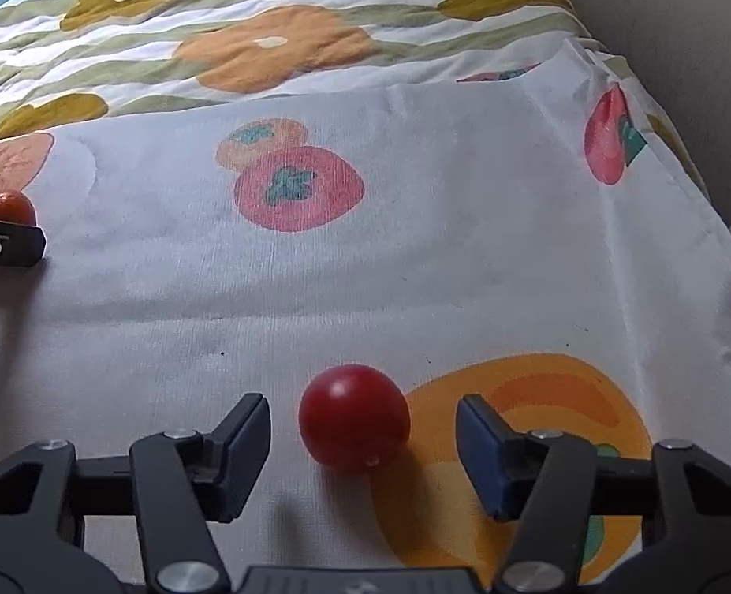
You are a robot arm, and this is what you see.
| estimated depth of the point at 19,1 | 103.9 cm |
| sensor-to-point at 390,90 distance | 32.6 cm |
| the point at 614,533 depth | 15.1 cm |
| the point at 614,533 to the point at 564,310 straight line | 8.8 cm |
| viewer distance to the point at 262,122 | 30.8 cm |
